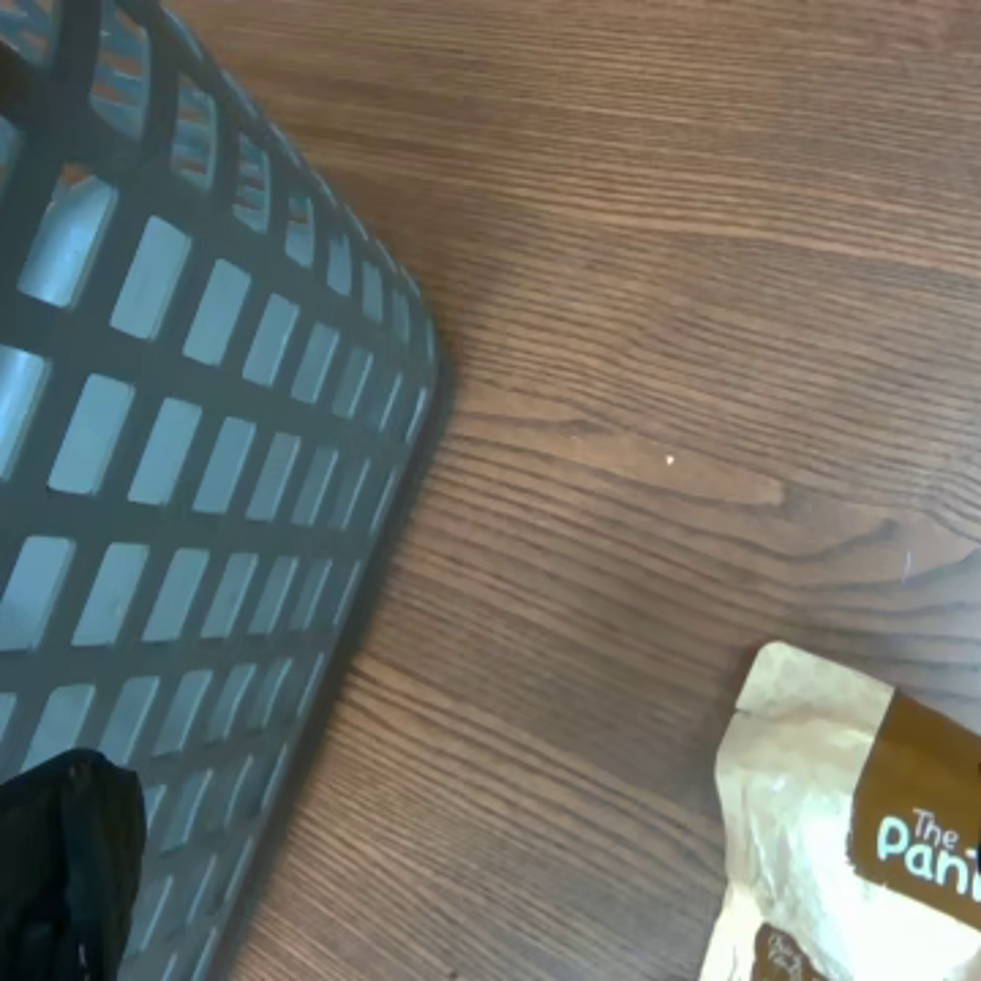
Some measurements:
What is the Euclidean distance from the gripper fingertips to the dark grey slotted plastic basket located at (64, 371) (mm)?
137 mm
